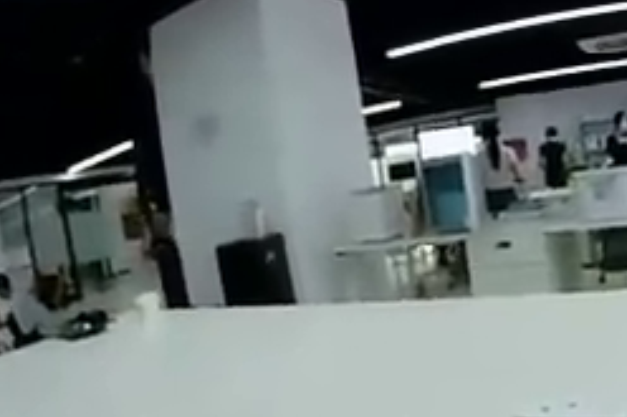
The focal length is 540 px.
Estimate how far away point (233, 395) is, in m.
0.855
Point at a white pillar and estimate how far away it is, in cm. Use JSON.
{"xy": [256, 84], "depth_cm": 300.6}
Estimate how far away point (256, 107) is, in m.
3.034
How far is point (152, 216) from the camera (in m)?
3.722
